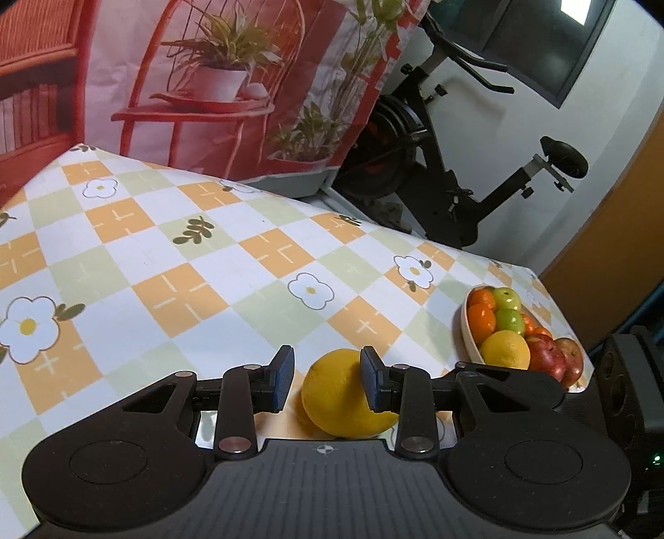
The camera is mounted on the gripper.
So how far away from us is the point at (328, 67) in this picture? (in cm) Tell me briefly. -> The range from the camera to the point at (328, 67) is 78.9 centimeters.
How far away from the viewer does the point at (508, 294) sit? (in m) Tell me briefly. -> The point at (508, 294) lies at roughly 0.346 meters from the camera.
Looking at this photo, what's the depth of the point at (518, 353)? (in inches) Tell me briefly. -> The z-distance from the camera to the point at (518, 353) is 9.7 inches.
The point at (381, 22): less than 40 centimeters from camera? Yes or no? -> No
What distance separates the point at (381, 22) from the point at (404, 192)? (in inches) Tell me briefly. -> Taking depth into account, the point at (381, 22) and the point at (404, 192) are 29.6 inches apart.
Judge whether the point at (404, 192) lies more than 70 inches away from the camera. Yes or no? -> No
